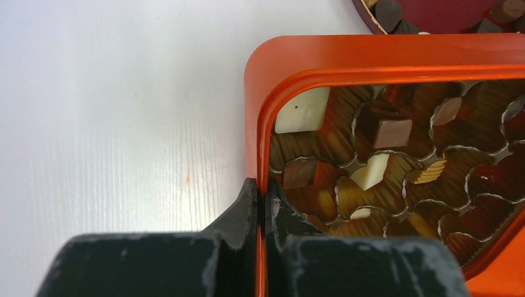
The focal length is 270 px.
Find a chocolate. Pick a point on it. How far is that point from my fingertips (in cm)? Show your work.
Where the fingertips would meet: at (263, 182), depth ≈ 14.9 cm
Chocolate: at (383, 125), depth ≈ 13.7 cm
Forward = object depth - fingertip depth = 13.7 - 14.9 = -1.2 cm
Right of the fingertips ≈ 6.2 cm
Down from the fingertips ≈ -3.1 cm
Total distance = √(forward² + right² + down²) = √((-1.2)² + 6.2² + (-3.1)²) = 7.0 cm
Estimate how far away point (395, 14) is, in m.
0.28
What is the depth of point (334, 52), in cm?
11.2
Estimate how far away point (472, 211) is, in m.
0.18
